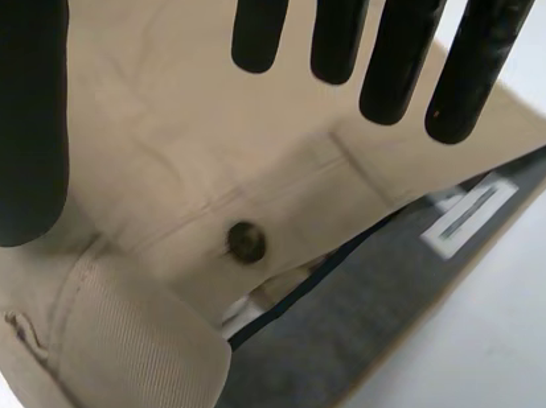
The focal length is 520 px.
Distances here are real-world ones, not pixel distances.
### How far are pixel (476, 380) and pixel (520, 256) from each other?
7.6 cm

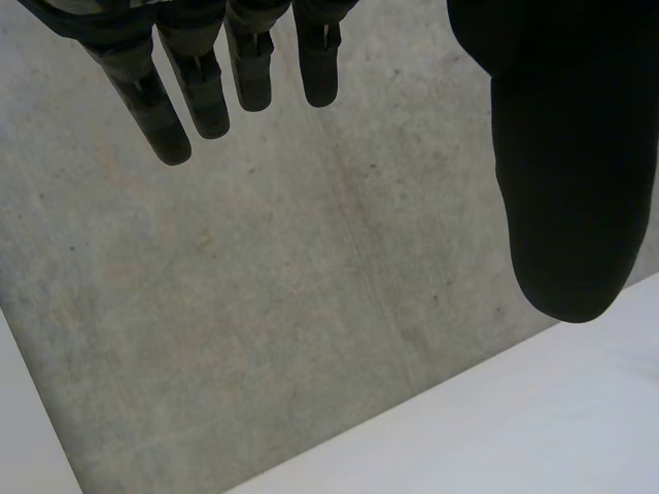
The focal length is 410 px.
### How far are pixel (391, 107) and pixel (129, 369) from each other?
64.0 cm

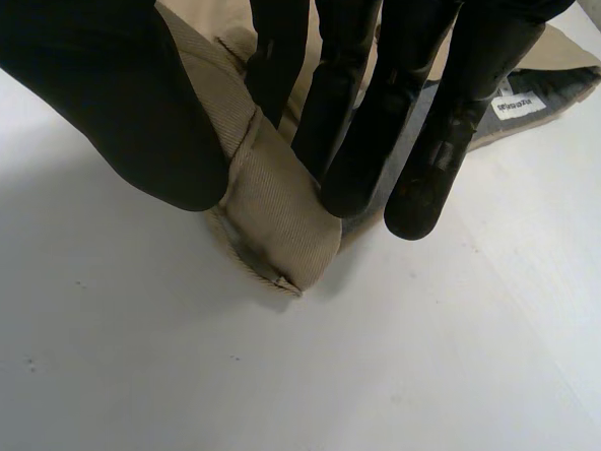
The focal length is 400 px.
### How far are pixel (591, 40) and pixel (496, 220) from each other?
45.5 cm

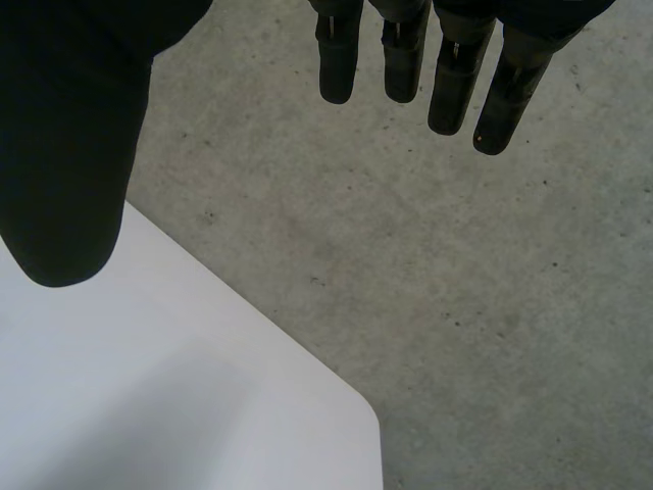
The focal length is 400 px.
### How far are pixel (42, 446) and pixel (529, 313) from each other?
64.8 cm

